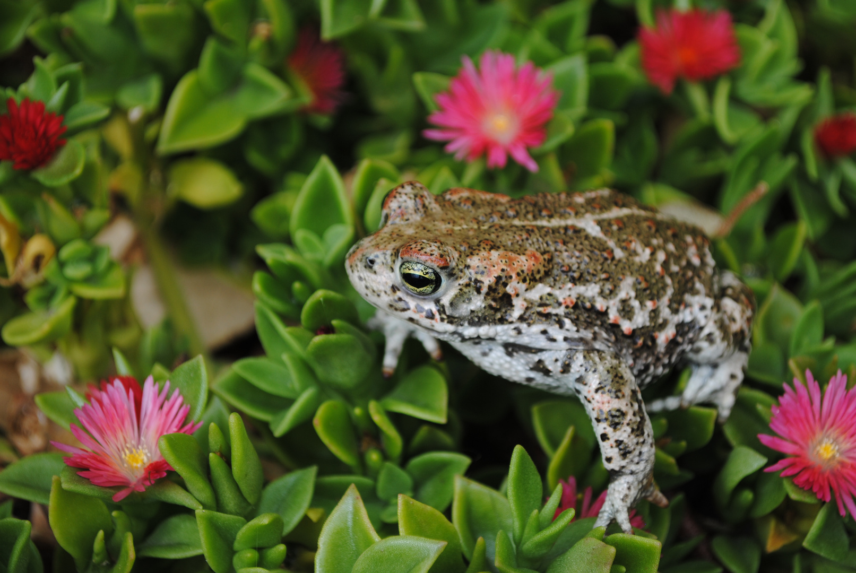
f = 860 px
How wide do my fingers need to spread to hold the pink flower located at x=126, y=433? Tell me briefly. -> 18 mm
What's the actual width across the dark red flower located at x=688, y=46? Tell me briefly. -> I'd estimate 19 mm.
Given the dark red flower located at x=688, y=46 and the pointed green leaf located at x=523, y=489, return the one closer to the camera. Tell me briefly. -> The pointed green leaf, it seems.
